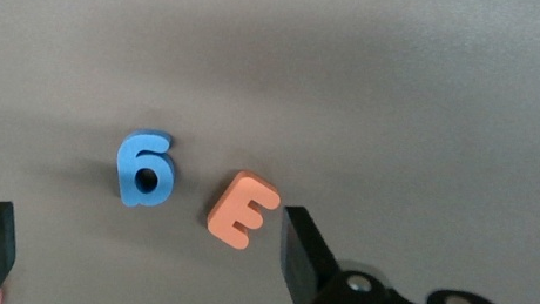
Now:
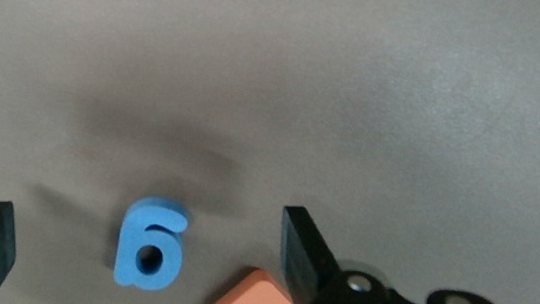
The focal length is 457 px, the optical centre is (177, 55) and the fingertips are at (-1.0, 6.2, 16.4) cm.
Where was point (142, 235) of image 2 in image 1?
[135, 161]
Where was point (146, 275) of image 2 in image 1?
[147, 193]
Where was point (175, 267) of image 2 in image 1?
[169, 181]
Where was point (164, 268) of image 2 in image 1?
[160, 184]
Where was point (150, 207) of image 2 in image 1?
[136, 136]
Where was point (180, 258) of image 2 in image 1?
[171, 173]
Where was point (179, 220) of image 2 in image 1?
[162, 142]
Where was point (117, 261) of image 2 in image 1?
[121, 187]
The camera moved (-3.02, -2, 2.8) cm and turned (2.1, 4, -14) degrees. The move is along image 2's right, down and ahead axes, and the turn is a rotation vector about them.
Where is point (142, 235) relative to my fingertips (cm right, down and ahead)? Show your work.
Match in image 1: (135, 161)
Lens distortion: small
Corrected for the turn = (135, 161) rotated by (-2.1, -4, 14) degrees = (75, 162)
Parallax in y = 162 - 235 = -73 px
Pixels from centre = 162 - 55 = 107 px
Depth = (focal length * move down - pixels from centre * move ahead) / parallax = (457 * (-2) - 107 * 2.8) / (-73) = (-914 - 299.6) / (-73) = -1213.6 / (-73) = 16.6 cm
Right of the camera = (x - centre x) * depth / focal length = (142 - 177) * 16.6 / 457 = -1.3 cm
Down from the camera = (y - centre y) * depth / focal length = (235 - 55) * 16.6 / 457 = 6.5 cm
Offset = (right, down, depth) - fingertips = (-1.3, 6.5, 16.6) - (-1.0, 6.2, 16.4) = (-0.3, 0.3, 0.2) cm
Between the fingers? yes
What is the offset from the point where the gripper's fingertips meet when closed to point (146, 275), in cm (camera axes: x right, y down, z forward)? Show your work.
Match in image 1: (147, 193)
Lens distortion: small
Corrected for the turn = (147, 193) rotated by (-2.1, -4, 14) degrees = (79, 197)
Parallax in y = 197 - 275 = -78 px
Pixels from centre = 197 - 55 = 142 px
Depth = (focal length * move down - pixels from centre * move ahead) / parallax = (457 * (-2) - 142 * 2.8) / (-78) = (-914 - 397.6) / (-78) = -1311.6 / (-78) = 16.8 cm
Right of the camera = (x - centre x) * depth / focal length = (146 - 177) * 16.8 / 457 = -1.1 cm
Down from the camera = (y - centre y) * depth / focal length = (275 - 55) * 16.8 / 457 = 8.1 cm
Offset = (right, down, depth) - fingertips = (-1.1, 8.1, 16.8) - (-1.0, 6.2, 16.4) = (-0.1, 1.9, 0.4) cm
Between the fingers? no
